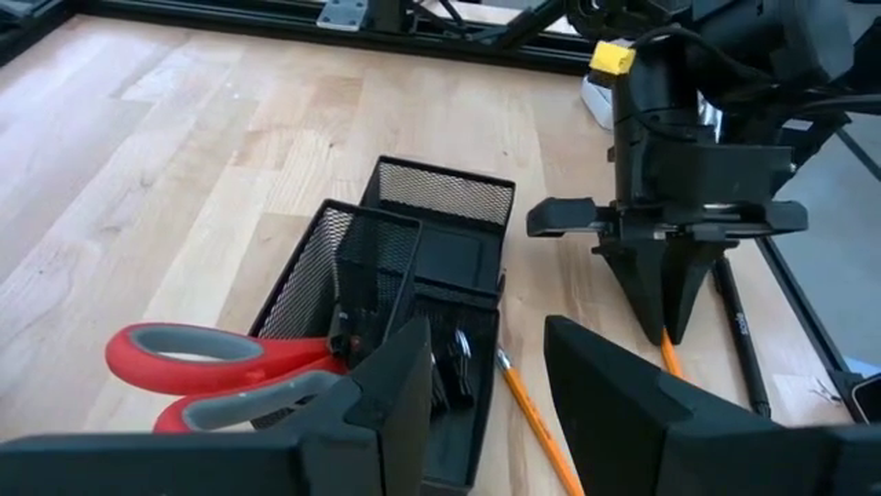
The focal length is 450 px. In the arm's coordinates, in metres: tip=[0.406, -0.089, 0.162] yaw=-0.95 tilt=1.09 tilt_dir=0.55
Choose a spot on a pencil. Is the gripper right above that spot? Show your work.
Pencil: pixel (512, 378)
Where the gripper would land: below the image
Error right in the image ≈ 0.054 m
Error up in the image ≈ 0.069 m
Image right, in the arm's axes = (cos(yaw), sin(yaw)) = (cos(-0.95), sin(-0.95)) = (0.582, -0.813)
Image up, in the arm's axes = (-sin(yaw), cos(yaw)) = (0.813, 0.582)
Move = error right * image right + error up * image up = 0.054 * (0.582, -0.813) + 0.069 * (0.813, 0.582) = (0.088, -0.004) m
New position = tip + move = (0.406, -0.089) + (0.088, -0.004) = (0.494, -0.093) m
Distance to move = sqrt(0.088^2 + (-0.004)^2) = 0.088 m
Lined up (within 0.02 m)? 0.088 >= 0.02, so no
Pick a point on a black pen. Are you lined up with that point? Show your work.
Black pen: pixel (723, 276)
Where the gripper would land: below the image
Error right in the image ≈ 0.230 m
Error up in the image ≈ 0.162 m
Image right, in the arm's axes = (cos(yaw), sin(yaw)) = (cos(-0.95), sin(-0.95)) = (0.582, -0.813)
Image up, in the arm's axes = (-sin(yaw), cos(yaw)) = (0.813, 0.582)
Move = error right * image right + error up * image up = 0.230 * (0.582, -0.813) + 0.162 * (0.813, 0.582) = (0.266, -0.093) m
New position = tip + move = (0.406, -0.089) + (0.266, -0.093) = (0.672, -0.182) m
Distance to move = sqrt(0.266^2 + (-0.093)^2) = 0.282 m
Lined up (within 0.02 m)? 0.282 >= 0.02, so no
